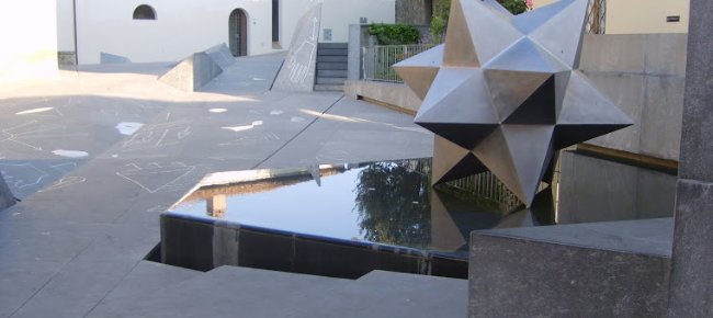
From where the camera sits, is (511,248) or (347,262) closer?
(511,248)

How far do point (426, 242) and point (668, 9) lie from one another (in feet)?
31.2

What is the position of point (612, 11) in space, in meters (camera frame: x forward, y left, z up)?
(14.93, -4.74, 2.73)

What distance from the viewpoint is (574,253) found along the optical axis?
3.19 m

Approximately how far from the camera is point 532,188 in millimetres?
6176

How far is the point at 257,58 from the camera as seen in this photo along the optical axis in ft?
93.1

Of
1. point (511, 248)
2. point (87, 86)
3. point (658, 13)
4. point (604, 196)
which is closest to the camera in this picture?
point (511, 248)

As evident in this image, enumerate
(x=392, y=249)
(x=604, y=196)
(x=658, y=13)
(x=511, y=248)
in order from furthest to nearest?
(x=658, y=13) → (x=604, y=196) → (x=392, y=249) → (x=511, y=248)

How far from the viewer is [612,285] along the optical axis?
315cm

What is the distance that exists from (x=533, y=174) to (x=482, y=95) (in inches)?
28.9

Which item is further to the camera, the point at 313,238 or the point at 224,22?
the point at 224,22

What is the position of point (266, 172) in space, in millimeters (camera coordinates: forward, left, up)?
(8250, 925, -140)

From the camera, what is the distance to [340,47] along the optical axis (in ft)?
74.8

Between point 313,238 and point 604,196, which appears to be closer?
point 313,238

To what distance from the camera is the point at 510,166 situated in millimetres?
6160

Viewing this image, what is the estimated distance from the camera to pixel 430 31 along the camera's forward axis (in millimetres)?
23672

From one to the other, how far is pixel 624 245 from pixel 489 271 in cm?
55

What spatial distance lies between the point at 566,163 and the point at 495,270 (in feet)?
17.6

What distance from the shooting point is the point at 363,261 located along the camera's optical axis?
557 centimetres

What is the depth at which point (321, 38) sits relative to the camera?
33.2m

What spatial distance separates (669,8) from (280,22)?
23.2m

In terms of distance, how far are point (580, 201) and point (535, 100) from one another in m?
1.27

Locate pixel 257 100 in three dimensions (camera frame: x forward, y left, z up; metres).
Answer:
(18.09, 2.22, 1.32)
